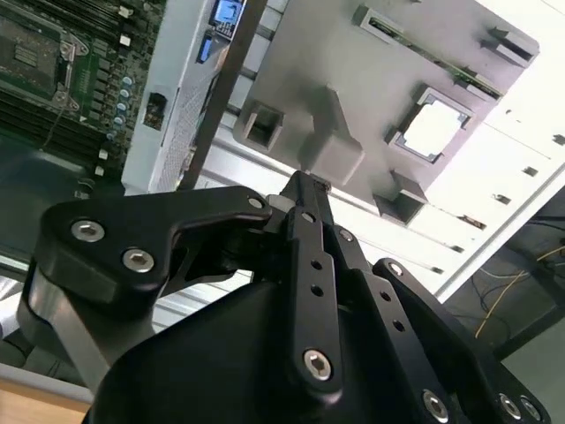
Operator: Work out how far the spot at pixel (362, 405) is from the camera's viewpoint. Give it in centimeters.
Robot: 6.6 cm
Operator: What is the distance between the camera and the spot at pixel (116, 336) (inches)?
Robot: 2.6 in
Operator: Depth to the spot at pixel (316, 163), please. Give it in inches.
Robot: 8.7 in
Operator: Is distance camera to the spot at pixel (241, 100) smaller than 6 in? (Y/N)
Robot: N
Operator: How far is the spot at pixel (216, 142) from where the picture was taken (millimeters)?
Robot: 372 mm
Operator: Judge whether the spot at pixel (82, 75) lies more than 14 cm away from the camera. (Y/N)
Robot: Y
